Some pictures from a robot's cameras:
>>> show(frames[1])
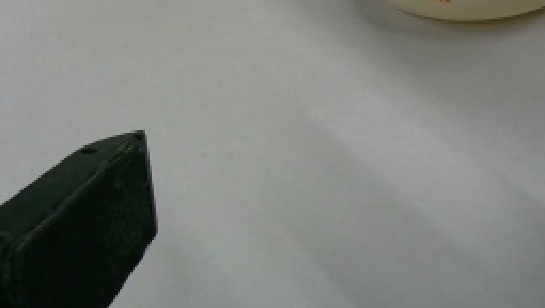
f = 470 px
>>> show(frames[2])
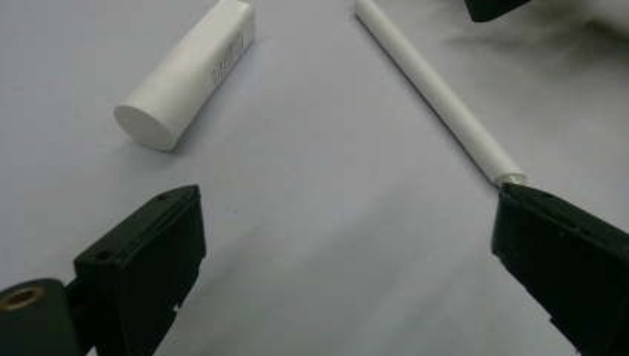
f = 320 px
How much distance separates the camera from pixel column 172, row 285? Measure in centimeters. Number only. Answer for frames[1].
13.6
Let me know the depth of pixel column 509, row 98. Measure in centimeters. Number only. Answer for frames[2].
18.1
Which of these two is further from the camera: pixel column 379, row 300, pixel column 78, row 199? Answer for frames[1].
pixel column 379, row 300
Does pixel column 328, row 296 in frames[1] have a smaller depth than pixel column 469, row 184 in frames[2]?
yes
